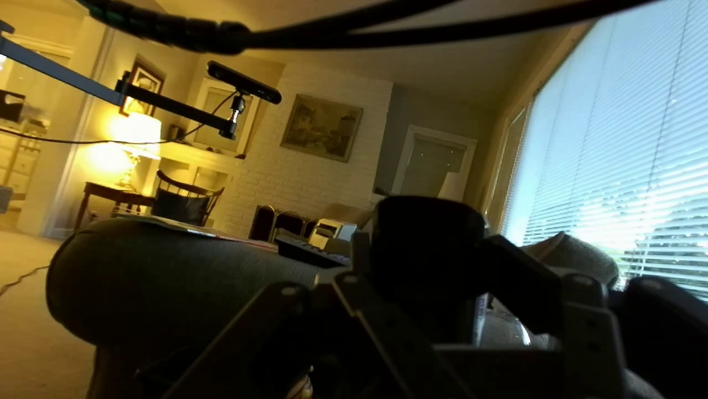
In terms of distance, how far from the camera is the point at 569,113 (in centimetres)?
212.2

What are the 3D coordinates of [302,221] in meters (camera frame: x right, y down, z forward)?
(-0.498, 0.173, 3.729)

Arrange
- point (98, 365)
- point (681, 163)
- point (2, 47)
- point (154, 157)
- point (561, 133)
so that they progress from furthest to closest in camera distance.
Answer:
point (154, 157), point (561, 133), point (681, 163), point (98, 365), point (2, 47)

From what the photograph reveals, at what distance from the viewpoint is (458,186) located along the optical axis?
4040 mm

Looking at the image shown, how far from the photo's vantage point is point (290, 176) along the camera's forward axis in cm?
406.3

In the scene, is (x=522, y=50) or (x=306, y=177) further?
(x=306, y=177)

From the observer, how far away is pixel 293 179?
405.8 cm

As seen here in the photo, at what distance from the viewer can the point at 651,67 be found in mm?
1389

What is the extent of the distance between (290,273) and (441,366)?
1.743ft

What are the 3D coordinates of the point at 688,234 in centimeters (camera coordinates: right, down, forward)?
(81.9, 7.8, 100.4)

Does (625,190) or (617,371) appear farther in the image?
(625,190)

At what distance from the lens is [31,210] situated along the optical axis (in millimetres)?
3572

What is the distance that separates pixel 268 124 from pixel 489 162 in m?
2.234

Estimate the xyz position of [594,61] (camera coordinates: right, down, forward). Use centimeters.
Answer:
(115.1, -68.2, 197.1)

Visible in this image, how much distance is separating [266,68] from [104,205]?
6.685 feet

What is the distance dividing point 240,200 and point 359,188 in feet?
4.028

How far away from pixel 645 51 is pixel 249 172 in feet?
11.230

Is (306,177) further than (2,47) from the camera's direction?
Yes

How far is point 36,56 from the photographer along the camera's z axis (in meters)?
0.661

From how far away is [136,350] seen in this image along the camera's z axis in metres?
0.573

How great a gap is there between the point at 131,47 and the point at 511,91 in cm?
343.4

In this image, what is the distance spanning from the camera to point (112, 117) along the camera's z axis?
3.894 m

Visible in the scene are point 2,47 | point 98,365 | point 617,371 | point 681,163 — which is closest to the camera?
point 617,371
